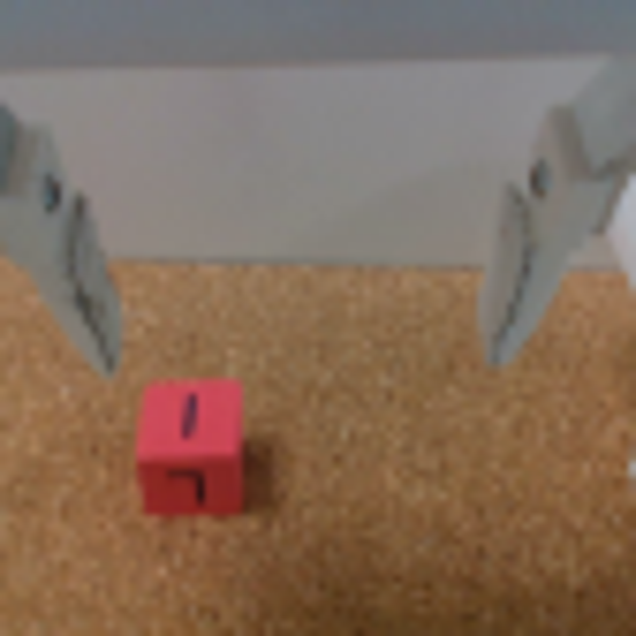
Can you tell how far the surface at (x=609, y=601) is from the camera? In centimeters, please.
27.3 centimeters
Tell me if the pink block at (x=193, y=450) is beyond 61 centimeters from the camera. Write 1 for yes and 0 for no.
0
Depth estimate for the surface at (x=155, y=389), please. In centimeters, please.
28.6 centimeters
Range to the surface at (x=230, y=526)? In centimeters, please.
28.8 centimeters
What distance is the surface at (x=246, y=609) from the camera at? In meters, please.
0.266 meters
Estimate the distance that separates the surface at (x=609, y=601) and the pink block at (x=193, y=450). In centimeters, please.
15.0 centimeters
